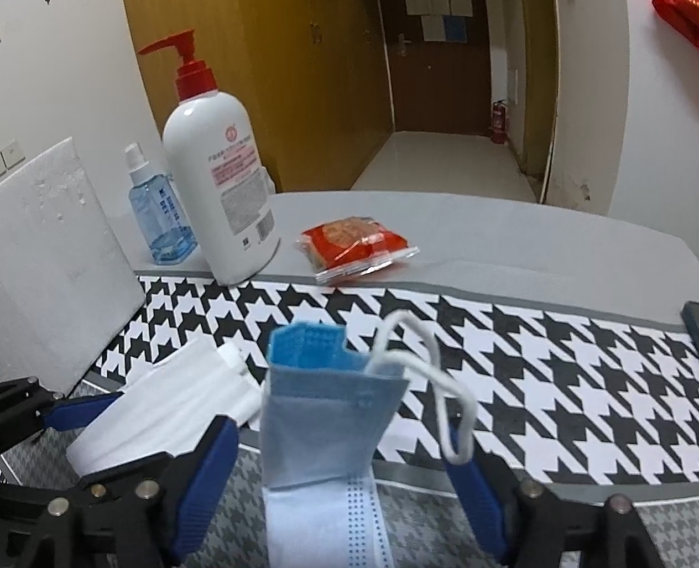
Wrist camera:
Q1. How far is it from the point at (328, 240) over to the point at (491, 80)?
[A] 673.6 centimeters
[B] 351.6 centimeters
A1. B

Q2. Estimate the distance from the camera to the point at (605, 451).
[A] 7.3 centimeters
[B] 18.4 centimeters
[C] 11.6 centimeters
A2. C

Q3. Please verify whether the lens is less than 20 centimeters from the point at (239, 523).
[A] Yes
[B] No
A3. A

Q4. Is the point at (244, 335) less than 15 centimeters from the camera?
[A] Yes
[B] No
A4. B

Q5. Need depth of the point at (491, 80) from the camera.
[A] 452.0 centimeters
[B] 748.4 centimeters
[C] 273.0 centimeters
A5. C

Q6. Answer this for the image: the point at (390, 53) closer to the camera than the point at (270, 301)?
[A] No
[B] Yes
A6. A

